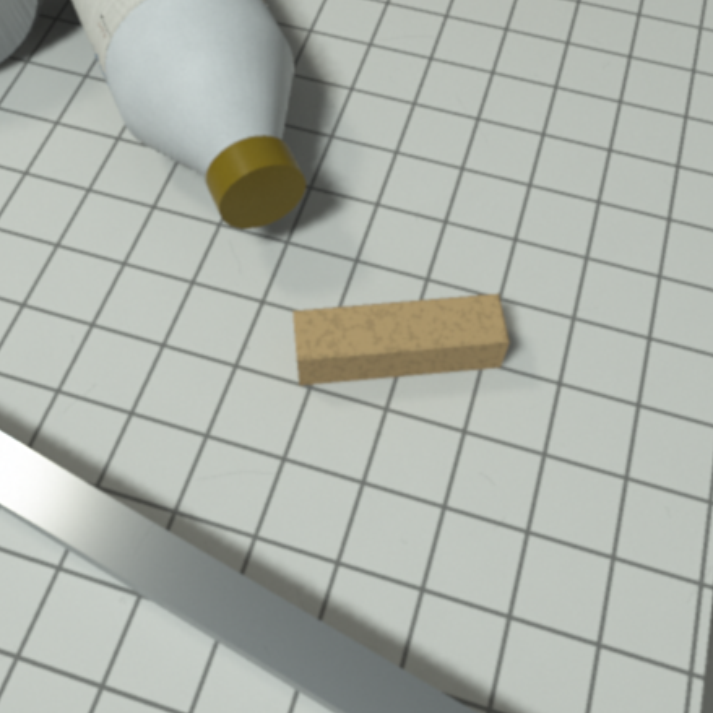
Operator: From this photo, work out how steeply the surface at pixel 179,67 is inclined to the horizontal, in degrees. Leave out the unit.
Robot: 37
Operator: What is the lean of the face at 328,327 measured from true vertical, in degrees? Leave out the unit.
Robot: 90
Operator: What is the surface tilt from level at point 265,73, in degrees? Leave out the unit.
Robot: 52
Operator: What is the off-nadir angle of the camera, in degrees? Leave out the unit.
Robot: 27
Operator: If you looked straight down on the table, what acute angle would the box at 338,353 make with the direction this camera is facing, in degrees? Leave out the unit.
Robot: 82
